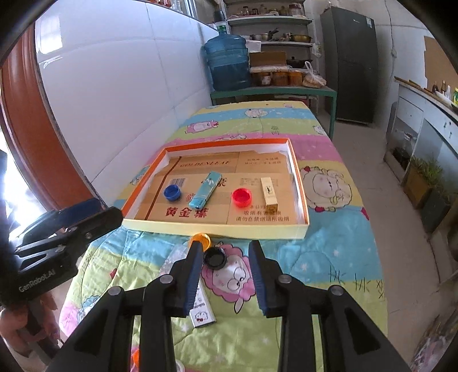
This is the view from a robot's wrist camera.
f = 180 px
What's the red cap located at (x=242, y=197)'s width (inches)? ~1.4 in
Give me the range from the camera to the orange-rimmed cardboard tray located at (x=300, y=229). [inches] ~8.0 in
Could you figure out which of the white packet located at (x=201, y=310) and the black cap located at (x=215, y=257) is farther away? the black cap
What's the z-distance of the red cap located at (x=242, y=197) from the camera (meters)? ~0.287 m
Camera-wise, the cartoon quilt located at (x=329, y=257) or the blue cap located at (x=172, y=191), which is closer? the cartoon quilt
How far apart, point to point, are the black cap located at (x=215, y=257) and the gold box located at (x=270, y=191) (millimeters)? ~130 mm
